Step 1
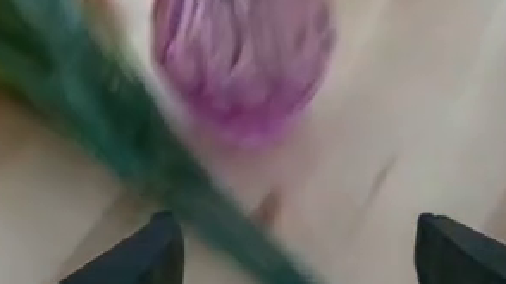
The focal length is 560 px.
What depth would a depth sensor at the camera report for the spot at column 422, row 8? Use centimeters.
23.6 cm
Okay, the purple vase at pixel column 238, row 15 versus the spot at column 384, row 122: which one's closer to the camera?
The purple vase at pixel column 238, row 15
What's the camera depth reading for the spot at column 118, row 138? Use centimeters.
17.4 cm
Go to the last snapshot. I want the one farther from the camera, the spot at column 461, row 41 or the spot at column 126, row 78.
The spot at column 461, row 41
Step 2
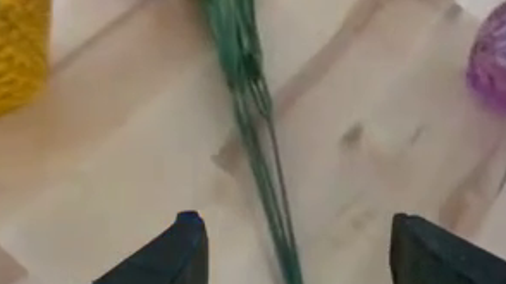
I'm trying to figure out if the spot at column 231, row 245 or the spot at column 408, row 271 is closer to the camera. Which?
The spot at column 408, row 271
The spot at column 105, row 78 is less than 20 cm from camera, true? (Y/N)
N
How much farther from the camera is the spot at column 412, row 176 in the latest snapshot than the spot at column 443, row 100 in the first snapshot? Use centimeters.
10.0 cm
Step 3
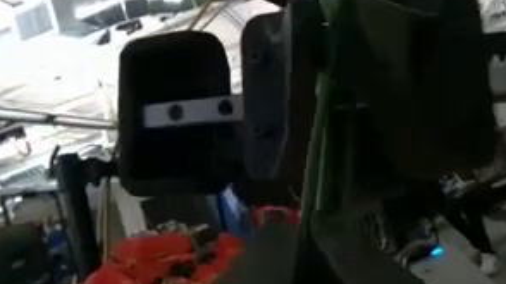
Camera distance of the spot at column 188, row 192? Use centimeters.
20.3 cm
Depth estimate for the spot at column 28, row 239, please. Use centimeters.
419.9 cm
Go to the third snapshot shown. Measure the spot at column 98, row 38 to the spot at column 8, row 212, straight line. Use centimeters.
200.3 cm
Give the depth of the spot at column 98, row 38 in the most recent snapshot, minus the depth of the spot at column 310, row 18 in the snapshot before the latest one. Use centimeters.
377.9 cm
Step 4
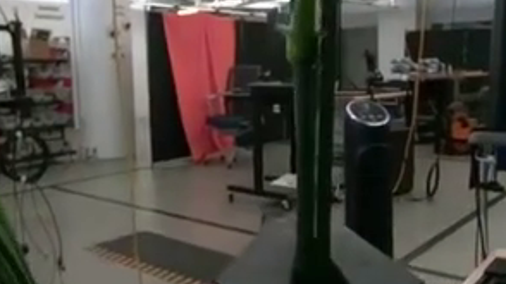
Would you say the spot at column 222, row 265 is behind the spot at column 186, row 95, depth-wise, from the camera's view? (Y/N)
N
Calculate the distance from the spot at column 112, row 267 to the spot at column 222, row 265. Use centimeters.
60.4 cm
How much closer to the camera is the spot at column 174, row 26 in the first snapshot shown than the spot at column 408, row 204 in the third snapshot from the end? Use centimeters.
12.3 cm
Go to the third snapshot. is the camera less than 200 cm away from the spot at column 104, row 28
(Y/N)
N
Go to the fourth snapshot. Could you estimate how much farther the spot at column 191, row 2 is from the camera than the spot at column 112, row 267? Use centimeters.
262.1 cm
